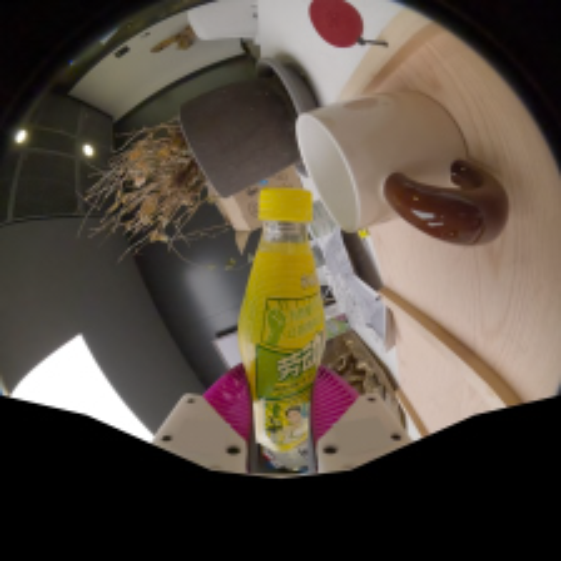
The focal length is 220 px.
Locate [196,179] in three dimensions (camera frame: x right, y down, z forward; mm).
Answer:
(-162, -194, 368)

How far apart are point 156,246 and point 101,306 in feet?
3.535

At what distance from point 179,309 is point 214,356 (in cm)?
78.9

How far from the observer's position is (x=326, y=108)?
0.295 ft

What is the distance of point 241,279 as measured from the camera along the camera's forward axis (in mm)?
2515

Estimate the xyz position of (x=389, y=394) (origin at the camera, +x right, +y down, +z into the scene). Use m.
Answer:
(0.259, 0.274, 0.422)

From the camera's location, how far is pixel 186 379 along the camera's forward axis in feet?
8.579

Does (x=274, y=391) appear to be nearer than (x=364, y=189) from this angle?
No

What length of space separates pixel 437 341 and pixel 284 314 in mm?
196

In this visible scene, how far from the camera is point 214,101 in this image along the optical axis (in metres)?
0.237

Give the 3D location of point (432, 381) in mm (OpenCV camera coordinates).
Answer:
(229, 155, 243)

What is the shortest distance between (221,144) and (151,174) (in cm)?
22.0

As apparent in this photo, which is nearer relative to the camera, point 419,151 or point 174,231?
point 419,151

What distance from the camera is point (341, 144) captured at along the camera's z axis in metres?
0.081

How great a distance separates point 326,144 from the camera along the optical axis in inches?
5.60

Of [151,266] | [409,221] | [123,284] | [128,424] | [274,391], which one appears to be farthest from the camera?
[151,266]

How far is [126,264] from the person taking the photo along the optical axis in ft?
7.448

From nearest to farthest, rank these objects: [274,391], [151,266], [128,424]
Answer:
[274,391] → [128,424] → [151,266]

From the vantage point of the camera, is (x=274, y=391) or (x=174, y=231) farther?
(x=174, y=231)

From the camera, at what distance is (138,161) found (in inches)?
12.27

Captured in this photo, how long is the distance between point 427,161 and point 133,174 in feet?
1.782

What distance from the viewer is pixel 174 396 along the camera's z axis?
2226mm

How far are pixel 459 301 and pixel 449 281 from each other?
0.073 ft
